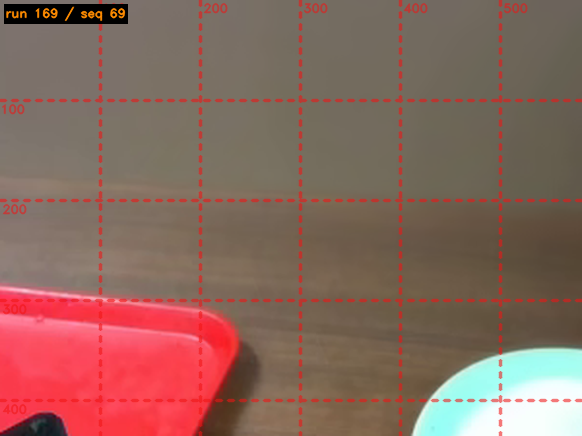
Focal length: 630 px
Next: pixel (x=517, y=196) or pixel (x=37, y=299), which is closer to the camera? pixel (x=37, y=299)
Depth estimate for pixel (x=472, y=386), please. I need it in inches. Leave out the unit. 13.0
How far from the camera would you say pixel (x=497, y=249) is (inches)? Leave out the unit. 20.5
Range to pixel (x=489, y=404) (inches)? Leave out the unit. 13.1
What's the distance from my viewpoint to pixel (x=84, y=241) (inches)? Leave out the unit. 22.1
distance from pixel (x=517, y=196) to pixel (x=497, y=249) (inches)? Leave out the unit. 4.0
